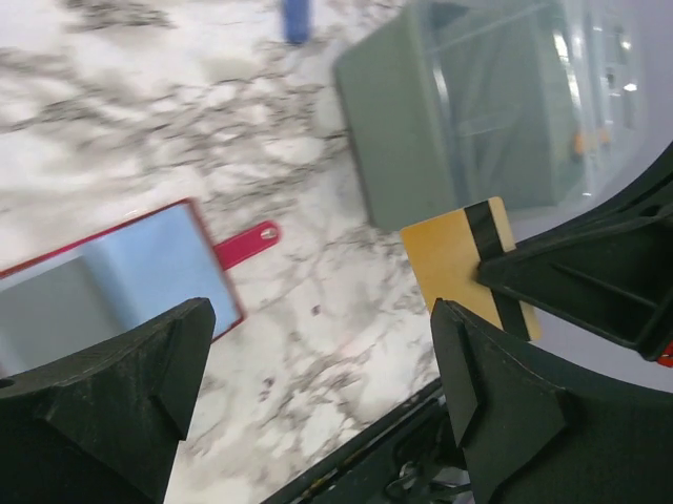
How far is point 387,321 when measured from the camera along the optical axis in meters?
0.470

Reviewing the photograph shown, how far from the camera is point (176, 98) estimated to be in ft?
0.977

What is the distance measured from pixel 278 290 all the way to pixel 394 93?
205mm

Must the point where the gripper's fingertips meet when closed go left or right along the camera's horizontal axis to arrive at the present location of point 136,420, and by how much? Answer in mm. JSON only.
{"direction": "left", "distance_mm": 40}

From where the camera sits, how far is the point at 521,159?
13.96 inches

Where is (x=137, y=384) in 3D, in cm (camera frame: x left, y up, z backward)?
(4.6, -2.9, -9.3)

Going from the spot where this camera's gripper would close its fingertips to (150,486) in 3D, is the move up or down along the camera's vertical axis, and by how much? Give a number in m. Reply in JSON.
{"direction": "down", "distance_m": 0.038}

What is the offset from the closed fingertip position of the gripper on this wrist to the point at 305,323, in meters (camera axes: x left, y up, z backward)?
(0.025, -0.043, -0.231)

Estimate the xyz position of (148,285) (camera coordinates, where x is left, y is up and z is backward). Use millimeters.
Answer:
(125, -18, -268)

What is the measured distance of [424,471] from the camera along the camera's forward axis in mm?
497

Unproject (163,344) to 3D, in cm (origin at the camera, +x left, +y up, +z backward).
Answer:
(4.6, -2.3, -10.7)

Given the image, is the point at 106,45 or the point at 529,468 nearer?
the point at 529,468

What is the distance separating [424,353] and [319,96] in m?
0.331

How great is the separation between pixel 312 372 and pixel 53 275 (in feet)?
0.745

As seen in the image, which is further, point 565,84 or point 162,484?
point 565,84

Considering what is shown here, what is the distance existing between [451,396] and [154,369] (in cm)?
8.5

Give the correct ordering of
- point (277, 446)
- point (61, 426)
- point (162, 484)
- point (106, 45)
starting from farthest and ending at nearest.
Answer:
point (277, 446) > point (106, 45) > point (162, 484) > point (61, 426)

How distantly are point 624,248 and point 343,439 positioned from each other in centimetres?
31.4

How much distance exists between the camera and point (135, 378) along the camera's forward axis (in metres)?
0.092

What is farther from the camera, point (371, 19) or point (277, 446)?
point (371, 19)

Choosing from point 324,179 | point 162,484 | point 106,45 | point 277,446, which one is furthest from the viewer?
point 324,179

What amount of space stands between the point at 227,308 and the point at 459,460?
0.371 metres

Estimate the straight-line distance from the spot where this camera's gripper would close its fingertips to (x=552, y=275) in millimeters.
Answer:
127

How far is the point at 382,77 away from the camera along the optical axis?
377 millimetres

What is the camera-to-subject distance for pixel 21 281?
0.726 ft

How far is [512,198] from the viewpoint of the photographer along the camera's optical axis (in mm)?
364

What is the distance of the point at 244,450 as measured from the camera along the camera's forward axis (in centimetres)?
32.7
